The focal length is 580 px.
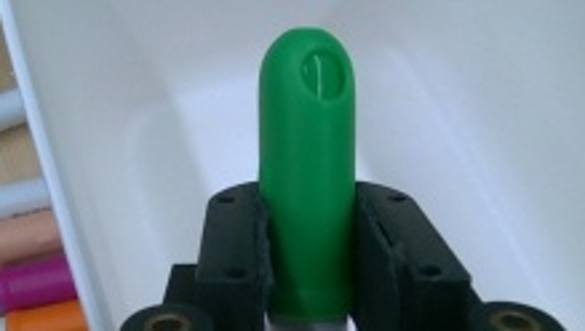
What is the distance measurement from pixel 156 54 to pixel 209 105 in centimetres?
3.6

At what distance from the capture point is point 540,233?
0.820ft

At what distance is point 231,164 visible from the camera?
0.25m

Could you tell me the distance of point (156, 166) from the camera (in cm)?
24.5

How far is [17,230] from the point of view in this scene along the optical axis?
212 millimetres

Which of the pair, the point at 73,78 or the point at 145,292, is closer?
the point at 73,78

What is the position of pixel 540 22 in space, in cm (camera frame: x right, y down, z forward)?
(9.1, -5.3, 22.2)

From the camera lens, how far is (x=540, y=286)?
247mm

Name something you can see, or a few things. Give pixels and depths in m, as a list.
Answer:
- green-capped marker (308,182): 0.098 m

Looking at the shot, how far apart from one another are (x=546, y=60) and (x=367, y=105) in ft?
0.26

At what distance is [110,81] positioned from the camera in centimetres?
22.5

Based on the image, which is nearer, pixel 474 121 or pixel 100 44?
pixel 100 44

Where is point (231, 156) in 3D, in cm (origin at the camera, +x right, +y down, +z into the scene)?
(-2.7, -0.4, 25.3)

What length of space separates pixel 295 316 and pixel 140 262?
14.3cm

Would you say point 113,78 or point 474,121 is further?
point 474,121

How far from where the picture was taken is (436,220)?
253 millimetres

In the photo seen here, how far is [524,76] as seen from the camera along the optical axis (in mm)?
238

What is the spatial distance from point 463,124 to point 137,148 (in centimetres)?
14.5
